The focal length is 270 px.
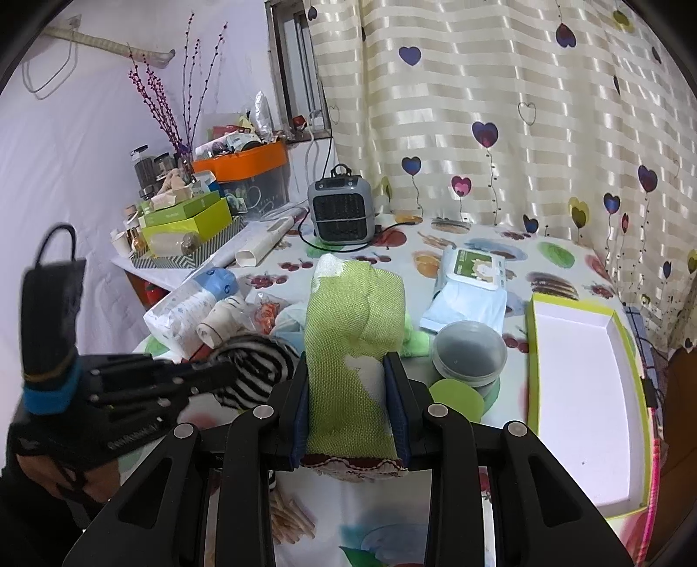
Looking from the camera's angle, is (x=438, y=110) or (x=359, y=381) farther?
(x=438, y=110)

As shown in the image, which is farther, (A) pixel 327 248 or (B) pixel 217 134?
(B) pixel 217 134

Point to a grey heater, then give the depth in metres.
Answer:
[342,209], 0.467 metres

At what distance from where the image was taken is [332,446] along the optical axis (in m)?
0.09

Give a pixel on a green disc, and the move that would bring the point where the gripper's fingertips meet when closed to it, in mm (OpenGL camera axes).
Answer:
(455,397), offset (80, -41, -48)

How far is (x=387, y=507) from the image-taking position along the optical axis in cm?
16.3

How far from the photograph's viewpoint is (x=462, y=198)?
55.7 cm

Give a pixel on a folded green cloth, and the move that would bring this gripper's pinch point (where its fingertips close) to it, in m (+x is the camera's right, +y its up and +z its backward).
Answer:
[353, 318], offset (0.002, 0.025, 0.009)

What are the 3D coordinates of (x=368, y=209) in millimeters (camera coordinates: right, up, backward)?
(39, 150, -467)

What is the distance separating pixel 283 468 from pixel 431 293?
343 mm

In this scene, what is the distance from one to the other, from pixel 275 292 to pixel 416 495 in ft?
1.15

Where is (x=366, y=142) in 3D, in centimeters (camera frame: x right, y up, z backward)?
(4.8, 36.0, -57.2)

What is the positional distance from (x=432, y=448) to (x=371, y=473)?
1.91 inches

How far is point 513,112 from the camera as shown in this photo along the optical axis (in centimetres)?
37.9

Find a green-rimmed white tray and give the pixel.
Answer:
(584, 371)

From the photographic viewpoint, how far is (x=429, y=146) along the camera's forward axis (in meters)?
0.52

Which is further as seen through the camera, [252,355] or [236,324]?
[236,324]

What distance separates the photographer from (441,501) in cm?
4.3

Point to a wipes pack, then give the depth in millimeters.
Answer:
[472, 284], 271 millimeters

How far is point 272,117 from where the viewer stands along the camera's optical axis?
2.245ft

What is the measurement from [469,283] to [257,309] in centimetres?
26.6

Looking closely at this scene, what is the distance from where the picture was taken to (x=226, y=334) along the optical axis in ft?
1.06

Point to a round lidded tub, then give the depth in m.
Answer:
(471, 353), 0.211 m
